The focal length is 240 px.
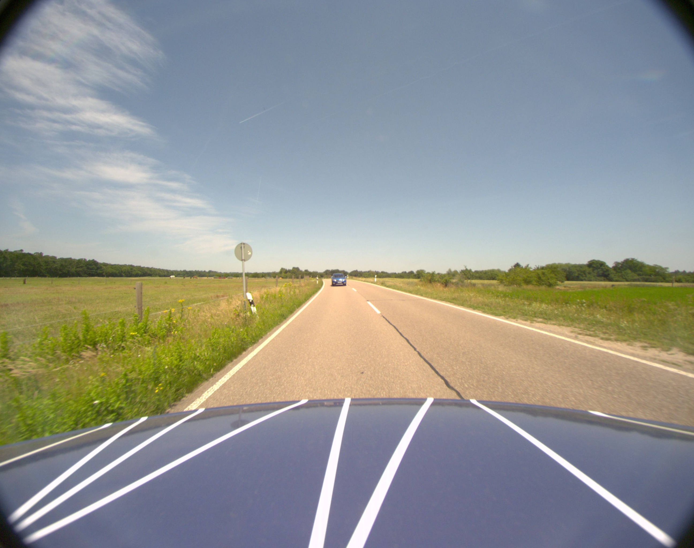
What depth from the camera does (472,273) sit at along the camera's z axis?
3329cm

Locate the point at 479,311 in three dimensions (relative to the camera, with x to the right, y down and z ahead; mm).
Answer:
(4924, 1302, 9124)

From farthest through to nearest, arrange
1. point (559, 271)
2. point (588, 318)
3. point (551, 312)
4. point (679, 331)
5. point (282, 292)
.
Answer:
point (559, 271)
point (282, 292)
point (551, 312)
point (588, 318)
point (679, 331)

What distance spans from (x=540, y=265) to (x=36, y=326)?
187 feet

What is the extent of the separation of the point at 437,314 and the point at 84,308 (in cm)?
1780

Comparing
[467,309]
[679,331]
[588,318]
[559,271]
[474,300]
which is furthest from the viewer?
[559,271]

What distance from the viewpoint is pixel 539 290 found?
34.2 meters

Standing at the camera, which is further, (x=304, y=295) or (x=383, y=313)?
(x=304, y=295)

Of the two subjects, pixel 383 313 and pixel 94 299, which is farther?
pixel 94 299

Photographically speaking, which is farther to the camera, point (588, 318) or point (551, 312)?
point (551, 312)

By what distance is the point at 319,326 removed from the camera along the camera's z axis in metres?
7.85

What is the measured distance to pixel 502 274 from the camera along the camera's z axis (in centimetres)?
3895

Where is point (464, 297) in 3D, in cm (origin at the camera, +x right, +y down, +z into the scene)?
(601, 108, 1268)

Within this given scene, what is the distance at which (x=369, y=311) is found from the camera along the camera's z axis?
411 inches

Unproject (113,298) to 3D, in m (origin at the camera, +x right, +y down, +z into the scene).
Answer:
(-17.35, 1.62, 17.98)

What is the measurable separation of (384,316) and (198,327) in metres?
6.05

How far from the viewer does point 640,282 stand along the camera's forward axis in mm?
53958

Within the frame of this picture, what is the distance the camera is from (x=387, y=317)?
896 centimetres

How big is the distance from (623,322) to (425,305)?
6295 mm

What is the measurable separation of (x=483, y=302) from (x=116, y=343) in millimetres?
11800

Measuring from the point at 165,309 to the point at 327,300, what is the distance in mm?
8337

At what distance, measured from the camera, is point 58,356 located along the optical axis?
3.99 meters

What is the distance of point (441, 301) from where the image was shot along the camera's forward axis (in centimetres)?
1235
